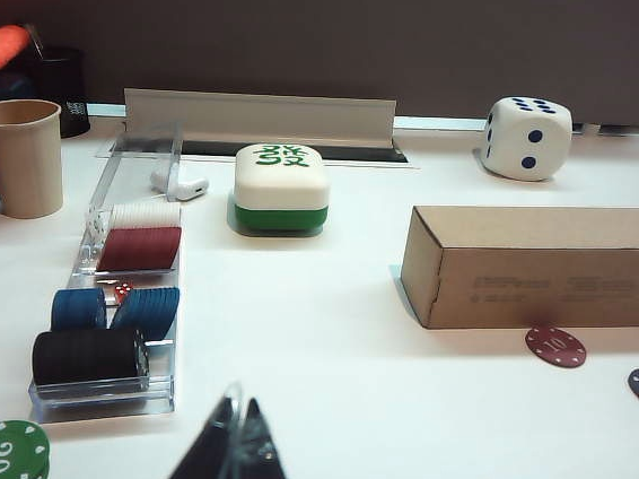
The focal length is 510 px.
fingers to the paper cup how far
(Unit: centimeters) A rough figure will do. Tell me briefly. The distance from the fingertips to the paper cup is 42 centimeters.
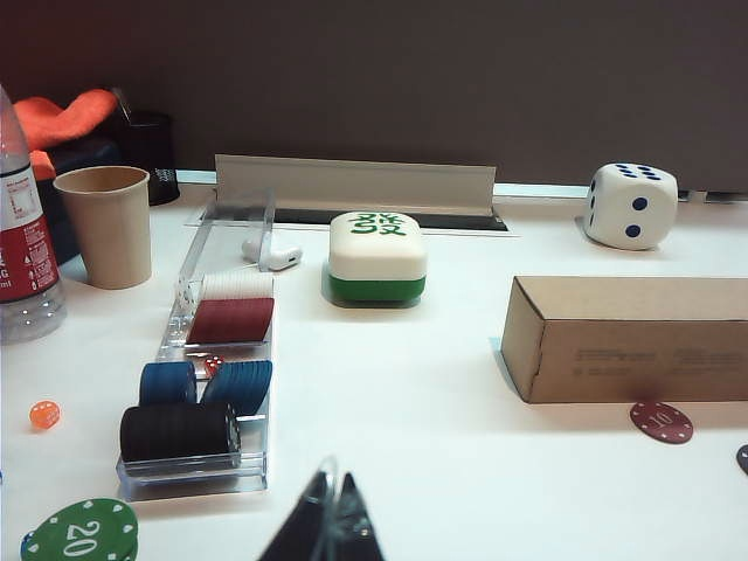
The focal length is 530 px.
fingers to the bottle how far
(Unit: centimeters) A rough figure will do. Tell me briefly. The distance from the fingertips to the bottle is 39 centimeters.
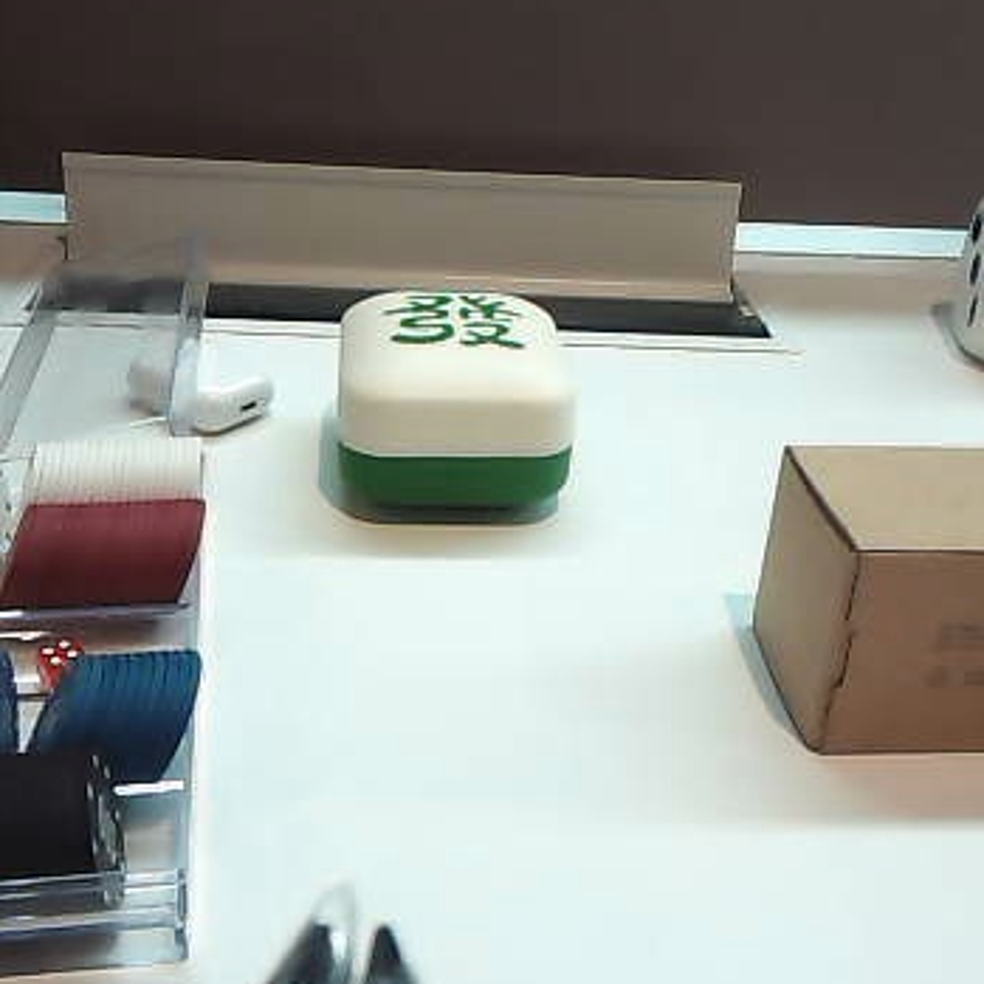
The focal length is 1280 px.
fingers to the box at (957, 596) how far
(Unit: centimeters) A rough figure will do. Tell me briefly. The distance from the fingertips to the box at (957, 596) is 29 centimeters.
